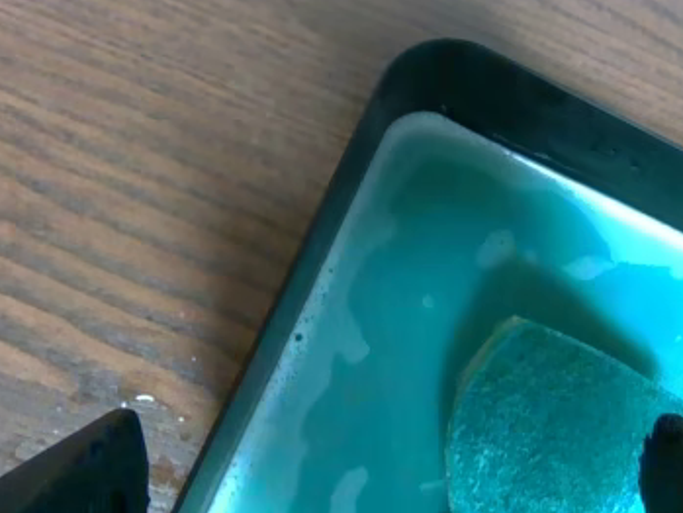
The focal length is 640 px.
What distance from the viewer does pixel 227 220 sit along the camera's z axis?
8.24 inches

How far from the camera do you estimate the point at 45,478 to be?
7.5 cm

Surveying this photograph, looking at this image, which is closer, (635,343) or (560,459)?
(560,459)

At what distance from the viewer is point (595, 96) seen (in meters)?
0.237

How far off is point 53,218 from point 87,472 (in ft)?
0.456

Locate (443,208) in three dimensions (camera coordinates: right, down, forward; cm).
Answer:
(3.5, -1.6, 21.4)

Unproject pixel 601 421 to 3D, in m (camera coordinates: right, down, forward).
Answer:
(0.073, 0.047, 0.175)

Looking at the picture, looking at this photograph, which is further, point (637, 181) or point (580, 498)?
point (637, 181)

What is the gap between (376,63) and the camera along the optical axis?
0.228 meters

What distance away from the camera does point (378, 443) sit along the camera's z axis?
19.7 centimetres

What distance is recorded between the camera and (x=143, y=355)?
7.78 inches

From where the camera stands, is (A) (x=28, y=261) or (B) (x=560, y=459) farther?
(A) (x=28, y=261)

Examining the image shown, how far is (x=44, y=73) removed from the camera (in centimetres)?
21.2

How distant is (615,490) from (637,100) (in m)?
0.148

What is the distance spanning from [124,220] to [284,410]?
0.078 metres

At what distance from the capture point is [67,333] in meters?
0.196

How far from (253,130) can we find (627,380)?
14.2cm

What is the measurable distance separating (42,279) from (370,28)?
0.456 feet

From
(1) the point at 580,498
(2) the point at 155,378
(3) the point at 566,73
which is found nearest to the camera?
(1) the point at 580,498

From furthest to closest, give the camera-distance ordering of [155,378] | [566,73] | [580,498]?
[566,73], [155,378], [580,498]

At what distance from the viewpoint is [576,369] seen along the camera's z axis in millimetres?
178

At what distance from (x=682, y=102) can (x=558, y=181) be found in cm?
7.2

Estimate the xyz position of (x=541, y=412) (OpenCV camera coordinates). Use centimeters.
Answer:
(5.6, 4.4, 17.6)
